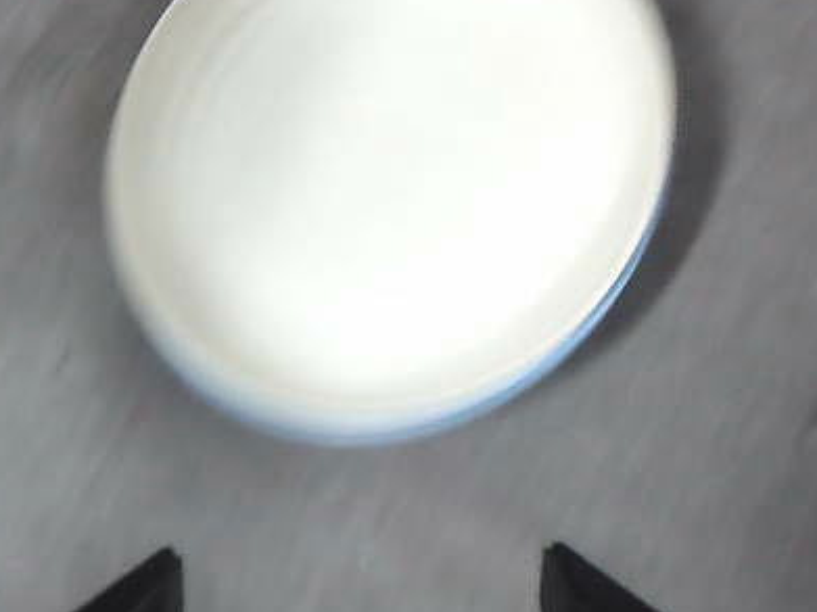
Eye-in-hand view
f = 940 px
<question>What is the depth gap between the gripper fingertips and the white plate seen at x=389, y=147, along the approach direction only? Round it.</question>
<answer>25 centimetres forward.</answer>
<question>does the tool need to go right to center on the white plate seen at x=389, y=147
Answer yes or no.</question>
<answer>yes</answer>
